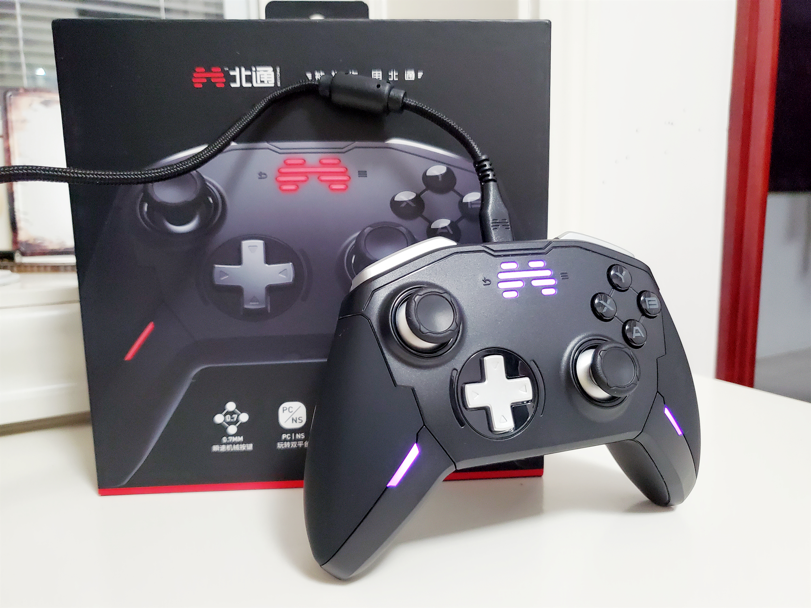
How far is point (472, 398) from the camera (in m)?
0.187
